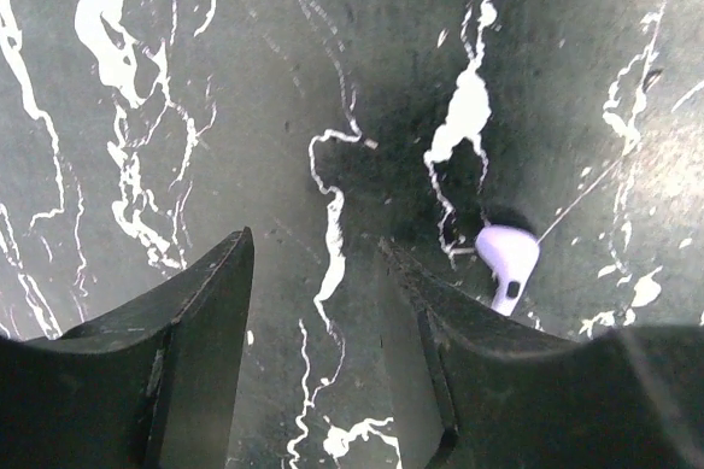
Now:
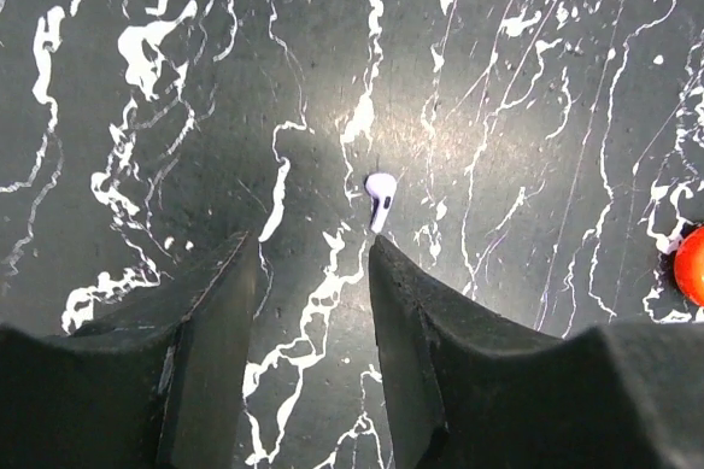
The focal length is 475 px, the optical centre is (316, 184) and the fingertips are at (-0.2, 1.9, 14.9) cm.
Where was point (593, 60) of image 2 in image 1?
out of view
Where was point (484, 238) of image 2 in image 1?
out of view
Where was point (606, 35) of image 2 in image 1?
out of view
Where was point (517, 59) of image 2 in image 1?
out of view
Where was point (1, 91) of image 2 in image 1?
out of view
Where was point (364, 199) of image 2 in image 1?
[479, 259]
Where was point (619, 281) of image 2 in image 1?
out of view
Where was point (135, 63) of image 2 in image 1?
[103, 55]
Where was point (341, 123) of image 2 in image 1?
[424, 130]
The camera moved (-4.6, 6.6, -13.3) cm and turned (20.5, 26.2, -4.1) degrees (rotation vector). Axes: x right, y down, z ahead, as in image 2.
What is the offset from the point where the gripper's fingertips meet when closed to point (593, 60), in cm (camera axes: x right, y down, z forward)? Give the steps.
Same point in image 1: out of view, so can't triangulate
Depth by eye ~ 26.0 cm
Right of the camera ~ 15.4 cm
Down from the camera ~ -6.8 cm
From the fingertips = (right, down, depth) - fingertips = (15.4, -6.8, 26.0) - (-0.2, 1.9, 14.9) = (15.6, -8.7, 11.1) cm
Between the fingers? no
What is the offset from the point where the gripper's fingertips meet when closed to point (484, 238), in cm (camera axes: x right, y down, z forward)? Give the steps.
Same point in image 1: out of view, so can't triangulate
Depth by eye ~ 26.7 cm
Right of the camera = (x - centre x) * depth / focal length = (484 - 316) * 26.7 / 475 = 9.4 cm
Down from the camera = (y - centre y) * depth / focal length = (238 - 184) * 26.7 / 475 = 3.0 cm
From the fingertips = (right, down, depth) - fingertips = (9.4, 3.0, 26.7) - (-0.2, 1.9, 14.9) = (9.6, 1.1, 11.8) cm
Between the fingers? no
